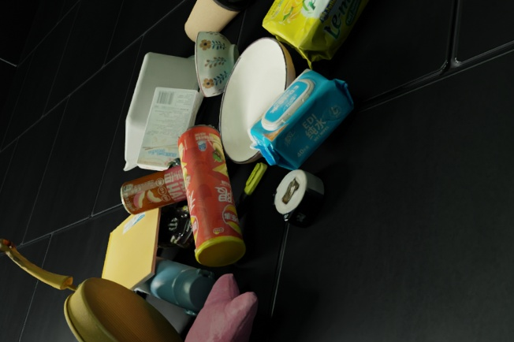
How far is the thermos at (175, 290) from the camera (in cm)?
111.4
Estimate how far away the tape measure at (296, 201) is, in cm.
93.4
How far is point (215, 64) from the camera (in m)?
1.22
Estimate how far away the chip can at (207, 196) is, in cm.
107.2
